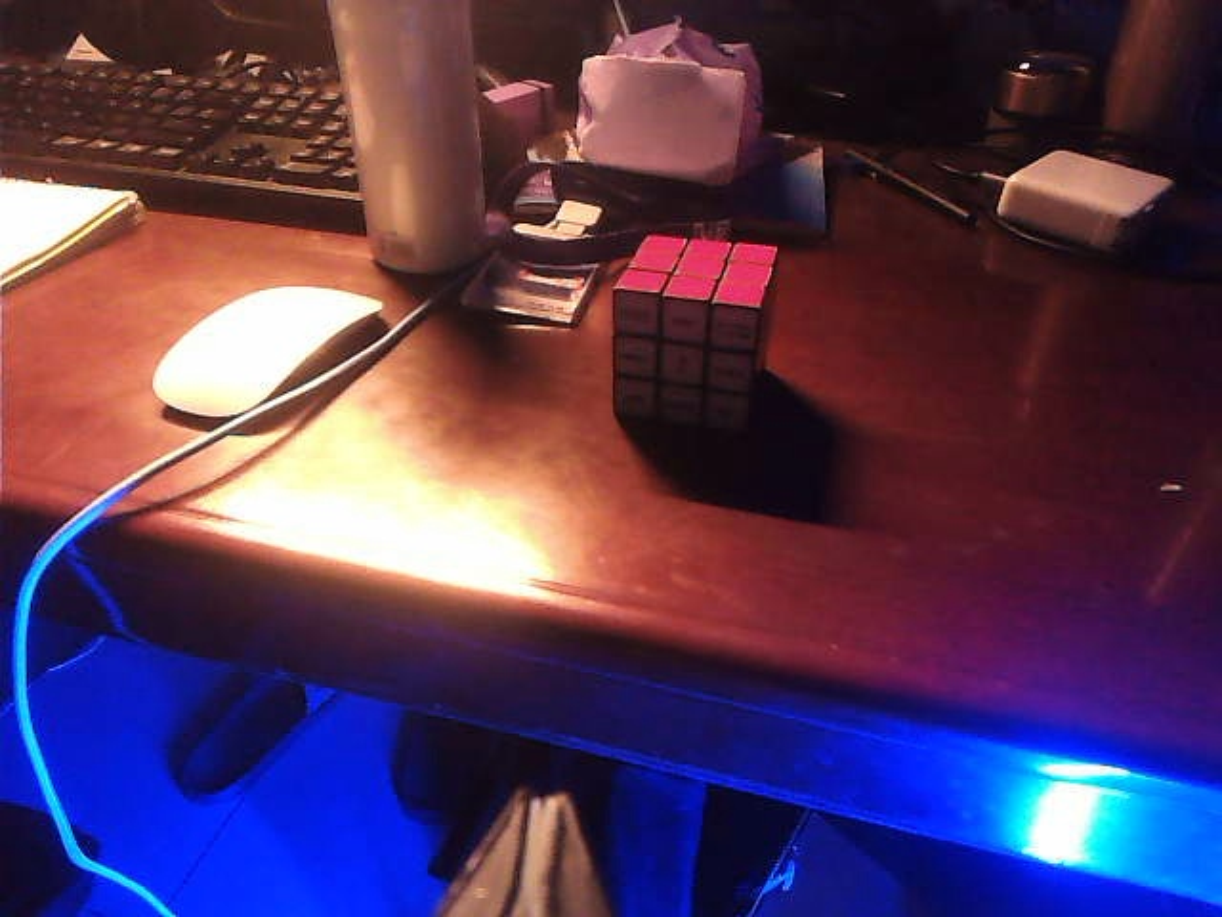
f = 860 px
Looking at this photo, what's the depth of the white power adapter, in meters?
0.50 m.
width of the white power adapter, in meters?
0.07 m.
